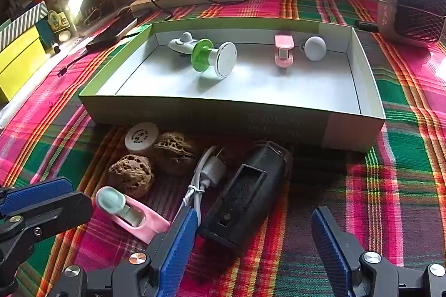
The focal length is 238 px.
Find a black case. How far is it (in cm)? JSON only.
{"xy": [243, 197], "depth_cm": 11.7}
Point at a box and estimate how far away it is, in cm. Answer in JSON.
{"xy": [231, 120], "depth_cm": 15.4}
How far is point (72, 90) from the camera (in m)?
0.237
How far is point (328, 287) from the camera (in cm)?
10.6
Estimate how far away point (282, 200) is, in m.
0.140
